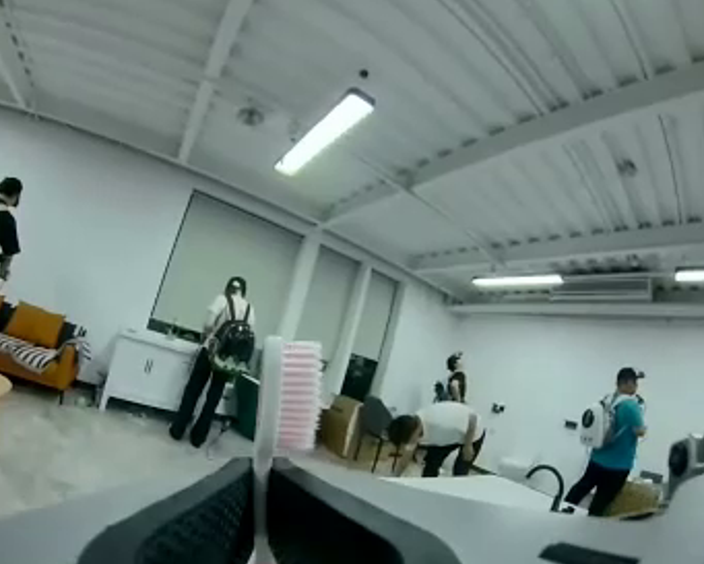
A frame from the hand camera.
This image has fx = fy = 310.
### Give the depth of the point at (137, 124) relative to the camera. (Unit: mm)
2661mm

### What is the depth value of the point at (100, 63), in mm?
1801mm

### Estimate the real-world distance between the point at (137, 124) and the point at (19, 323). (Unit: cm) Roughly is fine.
244cm

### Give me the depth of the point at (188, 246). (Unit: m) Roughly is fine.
3.31m

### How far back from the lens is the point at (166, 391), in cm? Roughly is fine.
249cm

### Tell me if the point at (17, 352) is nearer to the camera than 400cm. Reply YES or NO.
YES

